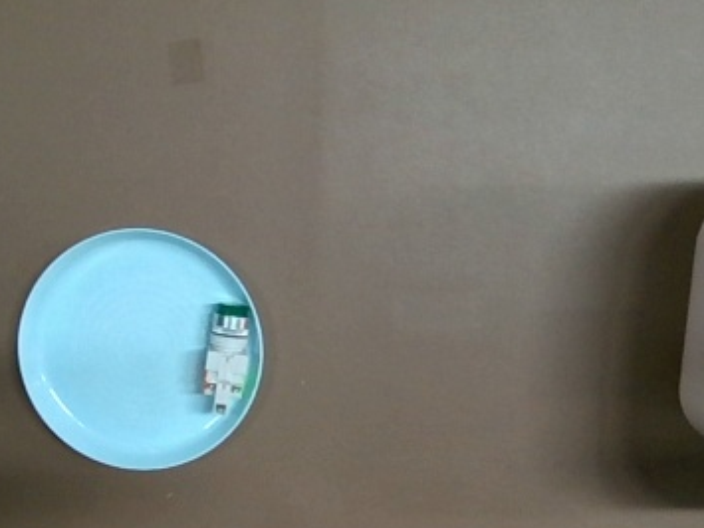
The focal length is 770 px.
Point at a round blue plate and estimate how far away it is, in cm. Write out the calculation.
Location: (116, 320)
Edges: (18, 349), (262, 349)
Span in the image = 262 − 18 = 244 px
Real span ≈ 18.5 cm
Distance = focal length × real span ÷ span in the image = 770 × 18.5 ÷ 244 = 58.4 cm
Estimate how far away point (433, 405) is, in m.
0.603
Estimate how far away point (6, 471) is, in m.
0.616
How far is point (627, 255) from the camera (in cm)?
57.9
